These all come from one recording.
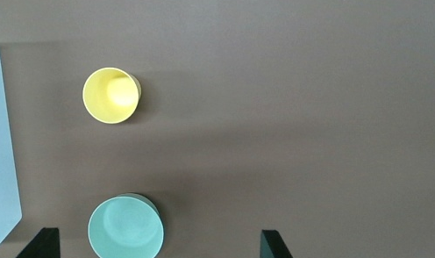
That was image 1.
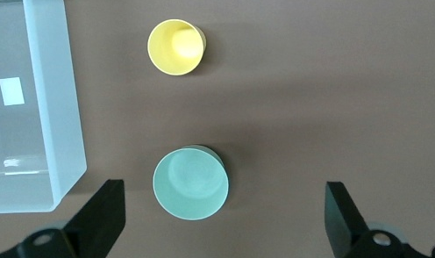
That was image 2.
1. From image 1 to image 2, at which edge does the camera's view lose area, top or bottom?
Top
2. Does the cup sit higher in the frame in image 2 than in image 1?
Yes
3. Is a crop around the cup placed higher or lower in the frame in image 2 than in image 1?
Higher
